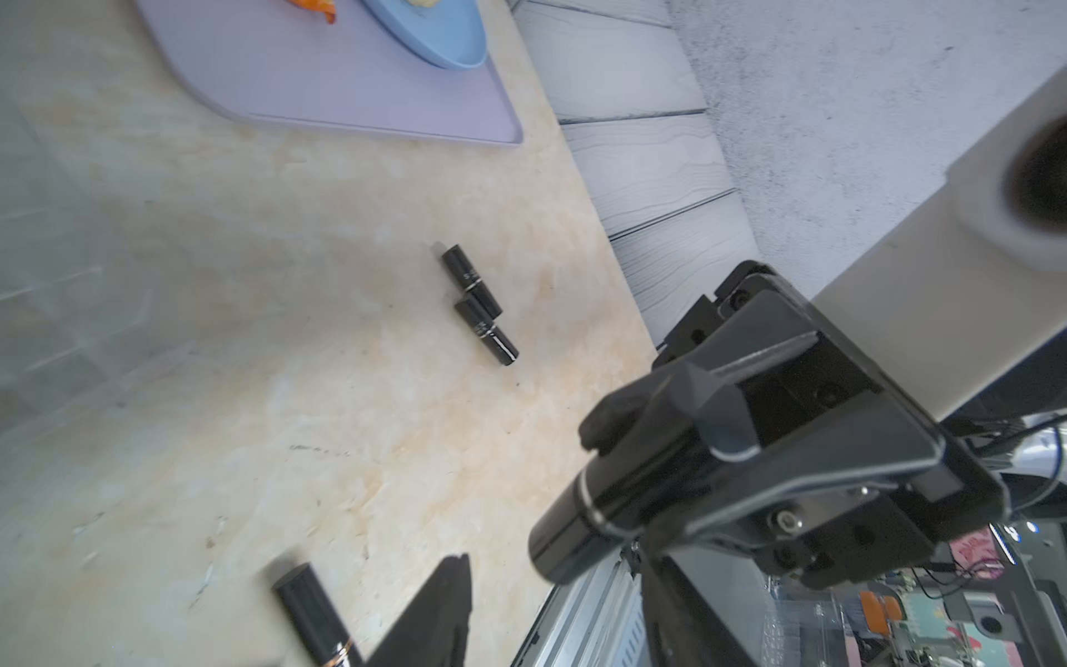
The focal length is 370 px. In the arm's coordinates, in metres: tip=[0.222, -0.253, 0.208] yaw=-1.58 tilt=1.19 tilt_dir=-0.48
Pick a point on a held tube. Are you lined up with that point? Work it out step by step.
Held tube: at (569, 528)
Spot straight below the gripper: (292, 571)
Offset right in the image ≈ 0.001 m
Offset up in the image ≈ 0.007 m
Image right, in the arm's axes = (cos(yaw), sin(yaw)) = (cos(-1.58), sin(-1.58)) = (-0.009, -1.000)
Image up, in the arm's axes = (-sin(yaw), cos(yaw)) = (1.000, -0.009)
Move = offset right × image right + offset up × image up = 0.001 × (-0.009, -1.000) + 0.007 × (1.000, -0.009) = (0.007, -0.001) m
Goal = tip + move = (0.222, -0.253) + (0.007, -0.001) = (0.229, -0.254) m
Length of the move = √(0.007² + (-0.001)²) = 0.007 m
Lined up (within 0.02 m)? 0.007 < 0.02, so yes
